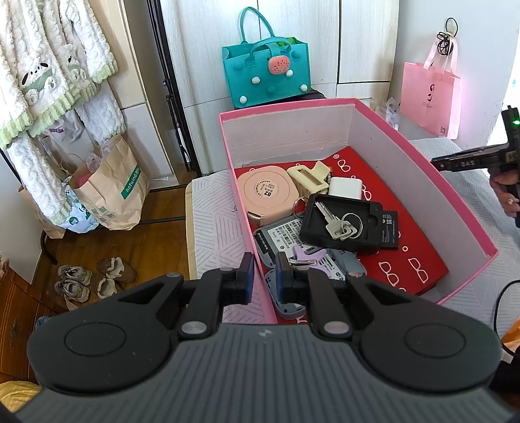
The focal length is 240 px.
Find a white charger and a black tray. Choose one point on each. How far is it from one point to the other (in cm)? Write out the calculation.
White charger: pixel (345, 188), depth: about 29.6 cm
Black tray: pixel (316, 227), depth: about 25.5 cm
Gap across the image: about 6.5 cm
Depth gap = 29.6 - 25.5 = 4.1 cm
Straight-line distance = sqrt(gap across the image^2 + depth gap^2) = sqrt(6.5^2 + 4.1^2) = 7.7 cm
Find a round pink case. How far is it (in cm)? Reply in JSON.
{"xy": [266, 192], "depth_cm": 29.9}
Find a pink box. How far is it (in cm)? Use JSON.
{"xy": [461, 208], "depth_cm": 17.8}
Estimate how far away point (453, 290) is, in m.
0.191
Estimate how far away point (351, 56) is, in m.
0.932
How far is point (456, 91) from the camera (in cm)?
61.1
